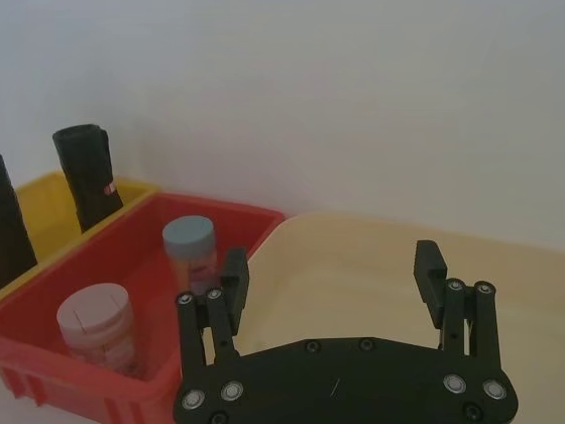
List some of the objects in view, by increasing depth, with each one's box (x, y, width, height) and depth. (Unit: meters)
1. white lid jar: [56, 284, 81, 91], 0.286 m
2. white lid jar: [162, 215, 57, 80], 0.378 m
3. black cylindrical object: [52, 124, 71, 107], 0.416 m

